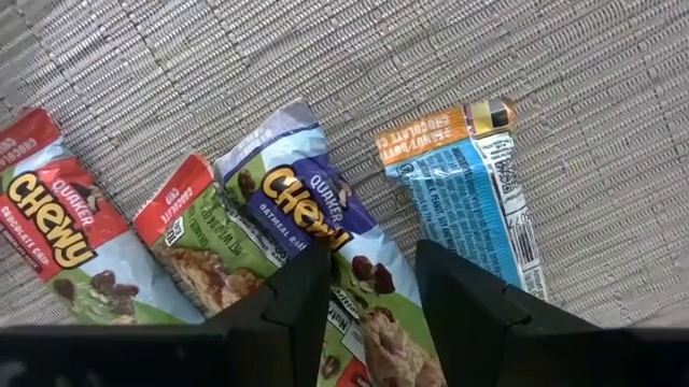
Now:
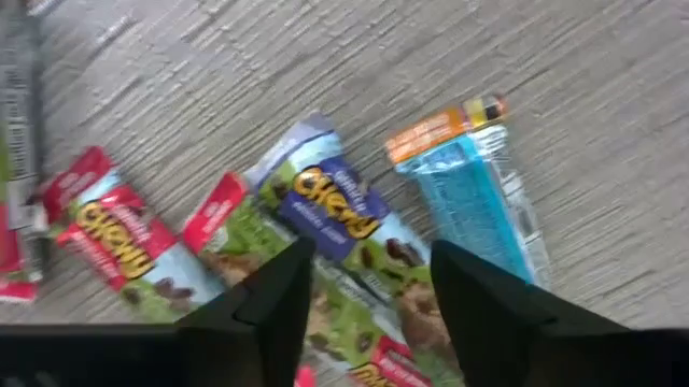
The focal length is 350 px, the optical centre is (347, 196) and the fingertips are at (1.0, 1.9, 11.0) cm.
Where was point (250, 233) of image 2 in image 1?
[211, 227]
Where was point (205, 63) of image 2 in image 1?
[179, 29]
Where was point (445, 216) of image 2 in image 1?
[436, 231]
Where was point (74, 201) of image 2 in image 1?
[8, 171]
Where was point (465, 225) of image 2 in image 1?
[458, 243]
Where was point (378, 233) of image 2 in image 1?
[347, 248]
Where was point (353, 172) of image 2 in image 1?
[333, 176]
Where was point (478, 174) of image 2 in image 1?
[478, 186]
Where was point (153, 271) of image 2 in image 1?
[92, 262]
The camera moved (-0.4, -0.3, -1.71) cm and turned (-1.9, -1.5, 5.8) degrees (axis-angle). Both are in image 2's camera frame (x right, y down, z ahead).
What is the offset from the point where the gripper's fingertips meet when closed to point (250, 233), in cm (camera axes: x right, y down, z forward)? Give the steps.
Same point in image 1: (211, 227)
Lens distortion: small
With the camera's turn undone = (211, 227) rotated by (1.9, 1.5, -5.8) degrees = (225, 228)
Shift in x = 225 - 250 = -25 px
Pixels from centre = 225 - 347 = -122 px
Depth = (focal length · move right - pixels from centre · move ahead) / shift = (350 · (-0.4) - (-122) · (-1.71)) / (-25) = (-140 - 208.62) / (-25) = -348.62 / (-25) = 13.9 cm
Right of the camera = (x - centre x) · depth / focal length = (250 - 347) · 13.9 / 350 = -3.9 cm
Down from the camera = (y - centre y) · depth / focal length = (233 - 196) · 13.9 / 350 = 1.5 cm
From the fingertips = (right, down, depth) - fingertips = (-3.9, 1.5, 13.9) - (1.0, 1.9, 11.0) = (-4.9, -0.4, 2.9) cm
Would closing now pinch that exact spot? no
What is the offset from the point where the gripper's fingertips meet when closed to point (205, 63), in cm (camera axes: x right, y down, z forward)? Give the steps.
Same point in image 1: (179, 29)
Lens distortion: small
With the camera's turn undone = (179, 29) rotated by (1.9, 1.5, -5.8) degrees = (171, 34)
Shift in x = 171 - 205 = -34 px
Pixels from centre = 171 - 347 = -176 px
Depth = (focal length · move right - pixels from centre · move ahead) / shift = (350 · (-0.4) - (-176) · (-1.71)) / (-34) = (-140 - 300.96) / (-34) = -440.96 / (-34) = 13.0 cm
Right of the camera = (x - centre x) · depth / focal length = (205 - 347) · 13.0 / 350 = -5.3 cm
Down from the camera = (y - centre y) · depth / focal length = (63 - 196) · 13.0 / 350 = -4.9 cm
From the fingertips = (right, down, depth) - fingertips = (-5.3, -4.9, 13.0) - (1.0, 1.9, 11.0) = (-6.3, -6.8, 2.0) cm
Would closing now pinch that exact spot? no
